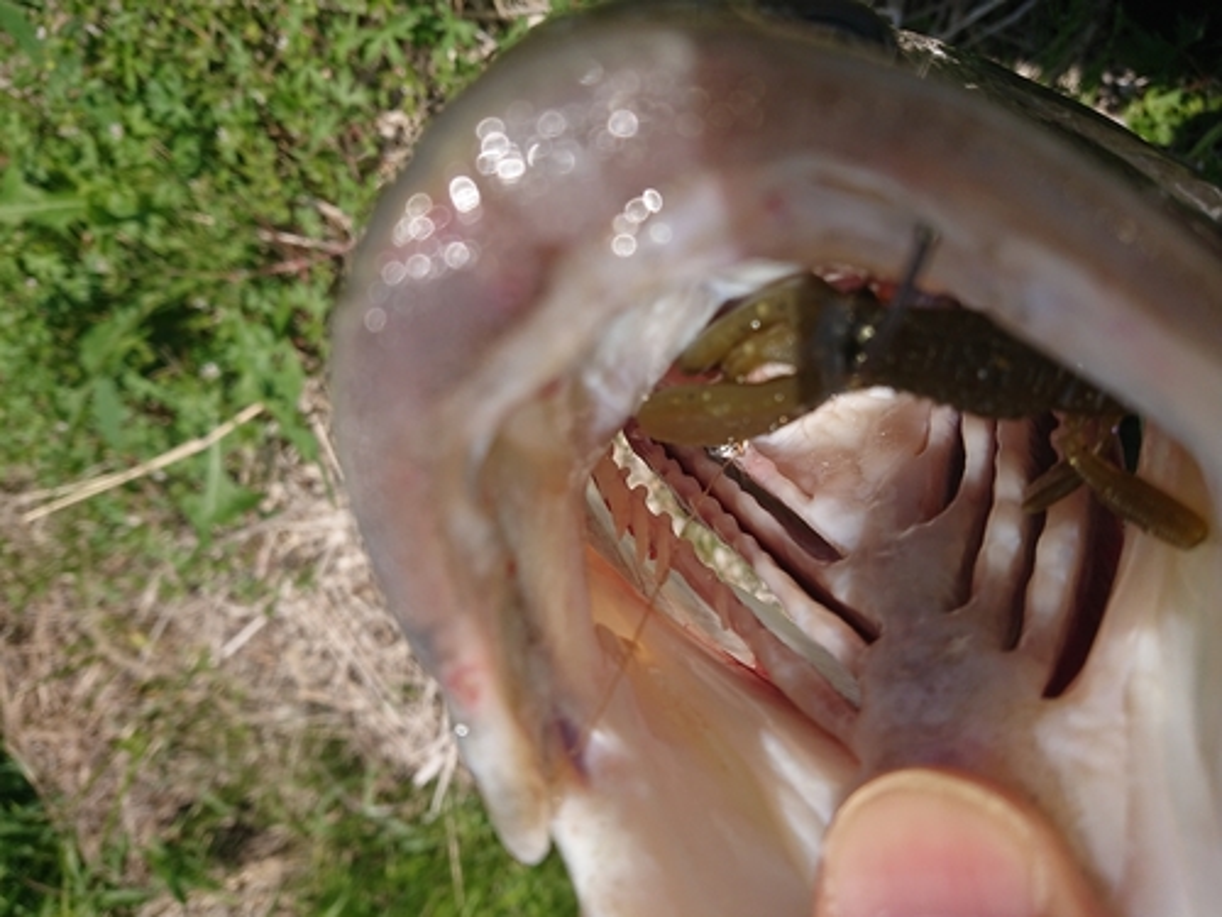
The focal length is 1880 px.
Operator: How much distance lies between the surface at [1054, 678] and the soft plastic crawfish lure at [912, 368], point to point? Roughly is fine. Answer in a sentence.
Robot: The distance is about 0.07 metres.
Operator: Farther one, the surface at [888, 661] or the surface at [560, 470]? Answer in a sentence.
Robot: It would be the surface at [888, 661].
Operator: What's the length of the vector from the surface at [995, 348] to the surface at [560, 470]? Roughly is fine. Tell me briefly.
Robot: 0.06 metres or so.
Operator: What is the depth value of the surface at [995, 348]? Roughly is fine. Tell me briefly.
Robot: Looks like 0.24 metres.
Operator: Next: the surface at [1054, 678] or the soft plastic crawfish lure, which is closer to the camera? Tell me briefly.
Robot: Looks like the soft plastic crawfish lure.
